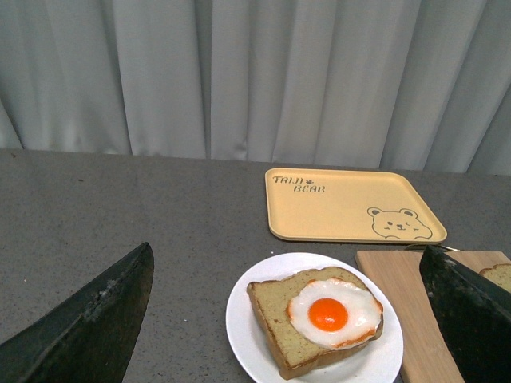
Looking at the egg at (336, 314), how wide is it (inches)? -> 3.5 inches
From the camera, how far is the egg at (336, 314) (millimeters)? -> 328 millimeters
